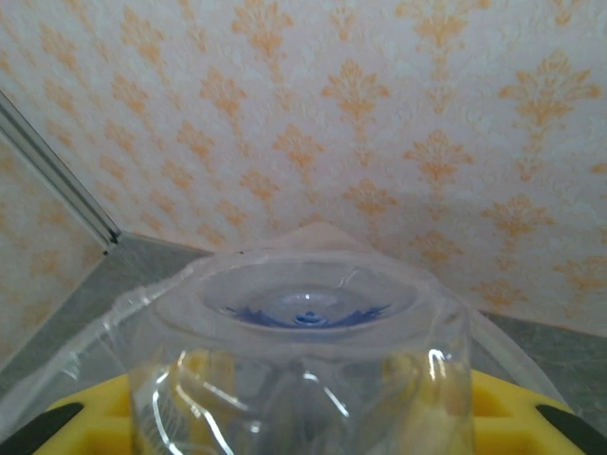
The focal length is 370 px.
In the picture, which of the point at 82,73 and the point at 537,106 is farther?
the point at 82,73

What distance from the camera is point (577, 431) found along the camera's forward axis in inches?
2.21

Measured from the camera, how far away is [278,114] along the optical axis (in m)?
0.367

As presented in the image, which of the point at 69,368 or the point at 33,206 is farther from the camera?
the point at 33,206

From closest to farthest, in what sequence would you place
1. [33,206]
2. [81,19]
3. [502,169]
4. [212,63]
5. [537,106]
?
[537,106], [502,169], [212,63], [81,19], [33,206]

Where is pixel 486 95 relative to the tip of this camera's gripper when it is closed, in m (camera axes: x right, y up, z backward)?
(0.132, 0.131, -0.179)

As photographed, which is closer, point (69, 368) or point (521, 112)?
point (521, 112)

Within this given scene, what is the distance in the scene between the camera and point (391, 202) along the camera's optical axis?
39.0 centimetres

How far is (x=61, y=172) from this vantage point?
648mm

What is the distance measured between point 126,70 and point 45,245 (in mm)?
430

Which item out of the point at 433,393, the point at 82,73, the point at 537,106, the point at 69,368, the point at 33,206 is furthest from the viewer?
the point at 33,206

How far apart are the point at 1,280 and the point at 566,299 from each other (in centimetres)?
81.5

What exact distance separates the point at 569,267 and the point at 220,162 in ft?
1.296

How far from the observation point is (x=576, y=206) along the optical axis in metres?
0.306

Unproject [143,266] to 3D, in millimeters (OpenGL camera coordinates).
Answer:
(-287, -74, -647)

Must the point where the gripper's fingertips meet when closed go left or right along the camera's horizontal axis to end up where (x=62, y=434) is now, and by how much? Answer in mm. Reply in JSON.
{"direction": "left", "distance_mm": 37}

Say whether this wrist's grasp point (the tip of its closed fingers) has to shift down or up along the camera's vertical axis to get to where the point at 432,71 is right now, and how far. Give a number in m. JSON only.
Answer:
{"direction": "up", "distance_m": 0.150}

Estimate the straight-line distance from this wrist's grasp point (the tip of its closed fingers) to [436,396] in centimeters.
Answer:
3.5

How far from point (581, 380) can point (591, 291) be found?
0.094 meters

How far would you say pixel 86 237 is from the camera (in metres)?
0.734

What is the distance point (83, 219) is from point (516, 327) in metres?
0.746

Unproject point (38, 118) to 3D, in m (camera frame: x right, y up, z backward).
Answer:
(-0.418, 0.164, -0.571)

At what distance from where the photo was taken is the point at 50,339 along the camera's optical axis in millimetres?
579

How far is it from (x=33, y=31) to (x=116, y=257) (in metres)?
0.384

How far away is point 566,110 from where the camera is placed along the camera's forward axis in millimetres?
257

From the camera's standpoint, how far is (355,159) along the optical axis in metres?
0.368

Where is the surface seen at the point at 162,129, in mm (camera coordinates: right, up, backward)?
(-181, 119, -461)
